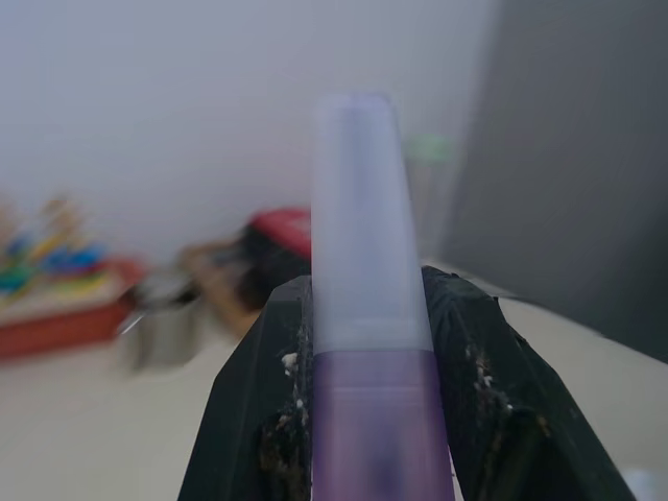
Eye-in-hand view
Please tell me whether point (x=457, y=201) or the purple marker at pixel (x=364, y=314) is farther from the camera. point (x=457, y=201)
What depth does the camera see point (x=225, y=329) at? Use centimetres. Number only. 44.5
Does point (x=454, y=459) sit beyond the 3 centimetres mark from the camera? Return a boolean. True
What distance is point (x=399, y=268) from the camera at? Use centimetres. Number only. 9.1
